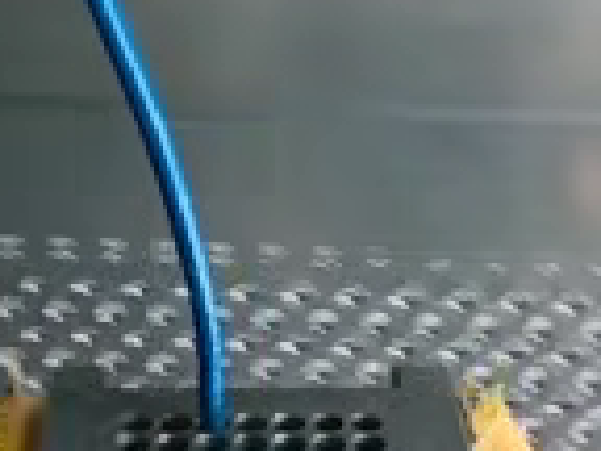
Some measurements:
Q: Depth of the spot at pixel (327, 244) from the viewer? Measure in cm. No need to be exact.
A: around 46 cm
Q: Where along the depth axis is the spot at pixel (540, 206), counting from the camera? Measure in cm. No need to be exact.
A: around 45 cm
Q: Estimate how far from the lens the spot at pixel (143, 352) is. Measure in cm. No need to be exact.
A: around 47 cm
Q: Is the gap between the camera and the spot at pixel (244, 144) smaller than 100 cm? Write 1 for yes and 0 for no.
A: 1
